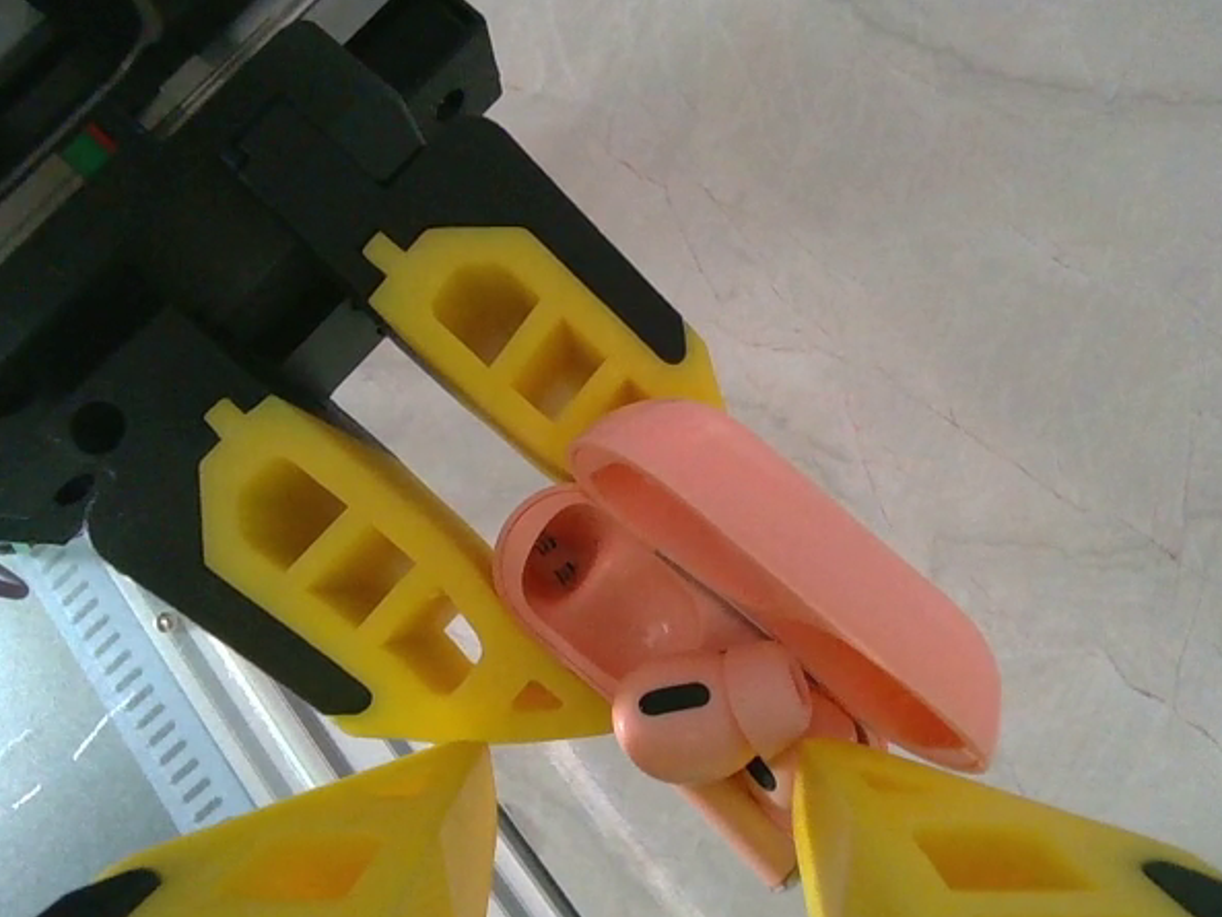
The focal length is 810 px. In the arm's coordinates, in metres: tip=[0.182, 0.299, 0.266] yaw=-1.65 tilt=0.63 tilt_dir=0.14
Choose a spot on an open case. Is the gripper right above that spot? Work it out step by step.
Open case: pixel (804, 547)
Going straight down, the gripper lands at: (642, 782)
Gap right in the image ≈ 0.019 m
Gap up in the image ≈ 0.027 m
Image right, in the arm's axes = (cos(yaw), sin(yaw)) = (cos(-1.65), sin(-1.65)) = (-0.079, -0.997)
Image up, in the arm's axes = (-sin(yaw), cos(yaw)) = (0.997, -0.079)
Move = gap right × image right + gap up × image up = 0.019 × (-0.079, -0.997) + 0.027 × (0.997, -0.079) = (0.025, -0.021) m
Target = tip + move = (0.182, 0.299) + (0.025, -0.021) = (0.207, 0.278) m
Length of the move = √(0.025² + (-0.021)²) = 0.033 m
Lined up (within 0.02 m)? 0.033 ≥ 0.02, so no
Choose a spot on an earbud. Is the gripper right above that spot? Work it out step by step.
Earbud: pixel (701, 718)
Going straight down, the gripper lands at: (642, 782)
Gap right in the image ≈ 0.007 m
Gap up in the image ≈ 0.008 m
Image right, in the arm's axes = (cos(yaw), sin(yaw)) = (cos(-1.65), sin(-1.65)) = (-0.079, -0.997)
Image up, in the arm's axes = (-sin(yaw), cos(yaw)) = (0.997, -0.079)
Move = gap right × image right + gap up × image up = 0.007 × (-0.079, -0.997) + 0.008 × (0.997, -0.079) = (0.007, -0.008) m
Target = tip + move = (0.182, 0.299) + (0.007, -0.008) = (0.189, 0.291) m
Length of the move = √(0.007² + (-0.008)²) = 0.011 m
Lined up (within 0.02 m)? 0.011 < 0.02, so yes
